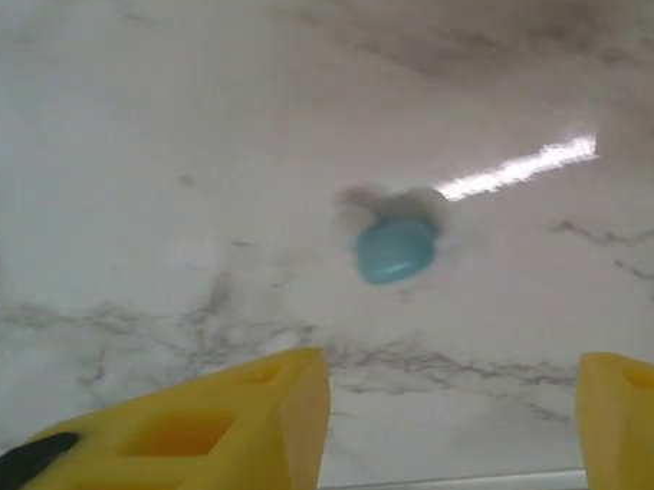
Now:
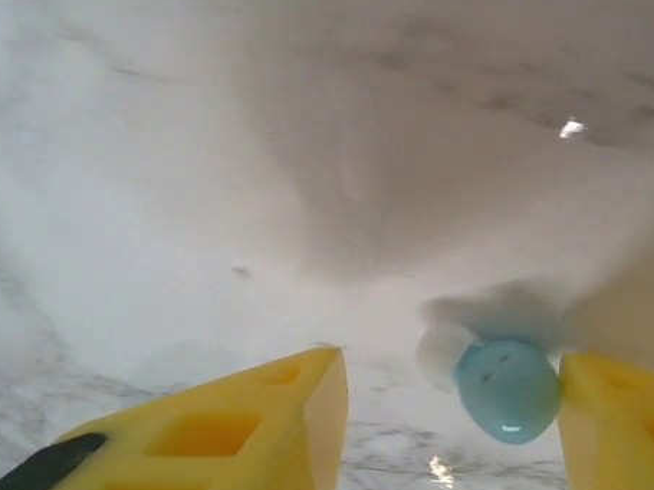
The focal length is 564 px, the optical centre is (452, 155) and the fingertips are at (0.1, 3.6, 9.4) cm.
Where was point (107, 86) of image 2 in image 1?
[117, 29]
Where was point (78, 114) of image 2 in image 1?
[88, 48]
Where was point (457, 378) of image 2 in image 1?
[358, 245]
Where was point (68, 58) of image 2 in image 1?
[90, 4]
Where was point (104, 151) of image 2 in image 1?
[101, 79]
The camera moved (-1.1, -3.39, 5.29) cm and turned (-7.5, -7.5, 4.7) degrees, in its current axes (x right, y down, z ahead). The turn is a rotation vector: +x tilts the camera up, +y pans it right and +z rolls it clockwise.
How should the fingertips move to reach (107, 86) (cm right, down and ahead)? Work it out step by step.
In image 1: (117, 29)
Lens distortion: small
Without the rotation = (117, 29) rotated by (7.5, 7.5, -4.7) degrees = (189, -15)
Parallax in y = -15 − 86 = -101 px
Pixels from centre = -15 − 155 = -170 px
Depth = (focal length × move down − pixels from centre × move ahead) / parallax = (564 × (-3.39) − (-170) × 5.29) / (-101) = (-1911.96 − (-899.3)) / (-101) = -1012.66 / (-101) = 10.0 cm
Right of the camera = (x − centre x) × depth / focal length = (107 − 452) × 10.0 / 564 = -6.1 cm
Down from the camera = (y − centre y) × depth / focal length = (86 − 155) × 10.0 / 564 = -1.2 cm
From the fingertips = (right, down, depth) − fingertips = (-6.1, -1.2, 10.0) − (0.1, 3.6, 9.4) = (-6.2, -4.8, 0.6) cm
Would closing now pinch that exact spot? no
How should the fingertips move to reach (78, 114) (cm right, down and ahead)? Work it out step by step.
In image 1: (88, 48)
Lens distortion: small
Without the rotation = (88, 48) rotated by (7.5, 7.5, -4.7) degrees = (166, 6)
Parallax in y = 6 − 114 = -108 px
Pixels from centre = 6 − 155 = -149 px
Depth = (focal length × move down − pixels from centre × move ahead) / parallax = (564 × (-3.39) − (-149) × 5.29) / (-108) = (-1911.96 − (-788.21)) / (-108) = -1123.75 / (-108) = 10.4 cm
Right of the camera = (x − centre x) × depth / focal length = (78 − 452) × 10.4 / 564 = -6.9 cm
Down from the camera = (y − centre y) × depth / focal length = (114 − 155) × 10.4 / 564 = -0.8 cm
From the fingertips = (right, down, depth) − fingertips = (-6.9, -0.8, 10.4) − (0.1, 3.6, 9.4) = (-7.0, -4.4, 1.0) cm
Would closing now pinch that exact spot? no
